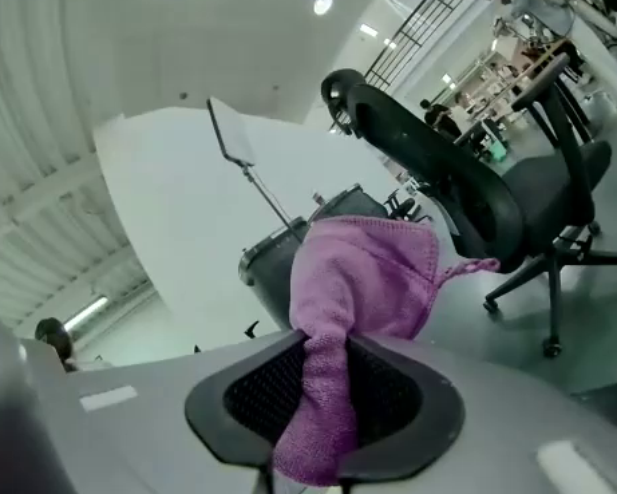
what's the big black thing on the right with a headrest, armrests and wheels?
it's an office chair.
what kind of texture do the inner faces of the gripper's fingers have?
they're covered in a fine grid of little bumps or dots.
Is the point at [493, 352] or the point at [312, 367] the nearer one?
the point at [312, 367]
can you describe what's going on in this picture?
a gripper is holding up a purplish-pink cloth above a pale surface in a big, bright indoor space. there's a black office chair on the right, dark bins behind the cloth, and a few people in the background. the view is tilted, with a white ceiling and lights overhead.
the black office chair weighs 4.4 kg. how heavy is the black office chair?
the black office chair weighs 4.4 kg.
